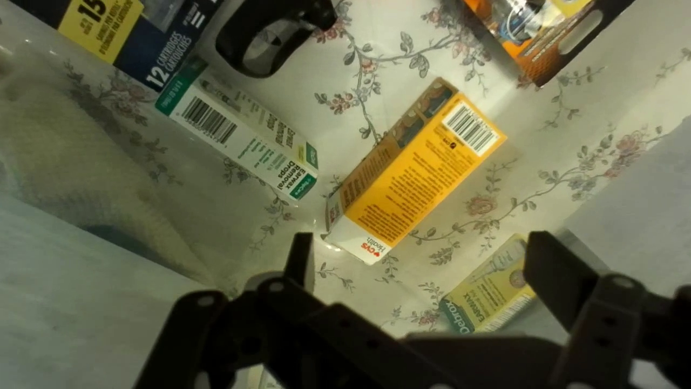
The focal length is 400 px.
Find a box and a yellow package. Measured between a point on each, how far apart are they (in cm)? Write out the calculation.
Box: pixel (442, 138), depth ≈ 26.3 cm
Yellow package: pixel (493, 293), depth ≈ 36.0 cm
Difference across the image ≈ 14.4 cm
Depth difference = 36.0 − 26.3 = 9.7 cm
Total distance = √(difference across the image² + depth difference²) = √(14.4² + 9.7²) = 17.4 cm
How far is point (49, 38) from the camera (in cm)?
24.6
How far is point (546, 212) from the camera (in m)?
0.35
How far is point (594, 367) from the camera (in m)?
0.07
